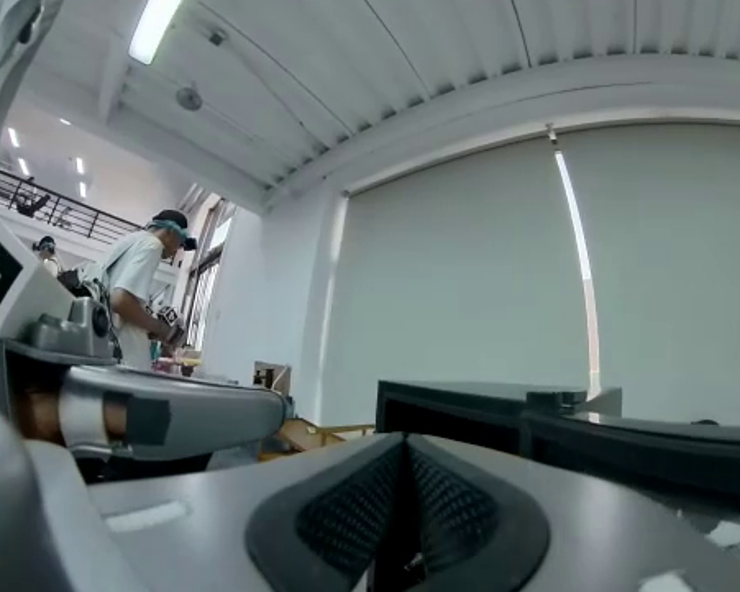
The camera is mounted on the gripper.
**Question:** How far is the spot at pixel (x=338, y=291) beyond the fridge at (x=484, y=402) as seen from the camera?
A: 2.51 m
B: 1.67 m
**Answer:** B

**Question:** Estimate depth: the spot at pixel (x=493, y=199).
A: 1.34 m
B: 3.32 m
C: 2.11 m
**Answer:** A

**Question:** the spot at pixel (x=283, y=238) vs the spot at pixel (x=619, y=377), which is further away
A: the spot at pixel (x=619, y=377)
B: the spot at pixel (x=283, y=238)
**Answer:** B

